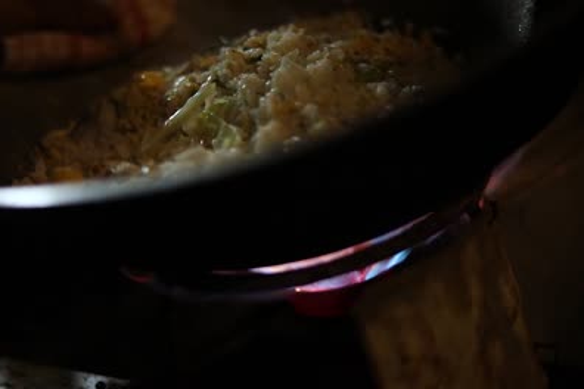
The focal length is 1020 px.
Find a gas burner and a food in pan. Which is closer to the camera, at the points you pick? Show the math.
Gas burner: pixel (320, 265), depth ≈ 44.0 cm
Food in pan: pixel (247, 100), depth ≈ 49.3 cm
Compare the depths: 44.0 < 49.3
Closer to the camera: gas burner
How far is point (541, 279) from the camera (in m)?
0.562
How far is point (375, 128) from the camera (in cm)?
36.2
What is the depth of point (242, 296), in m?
0.452
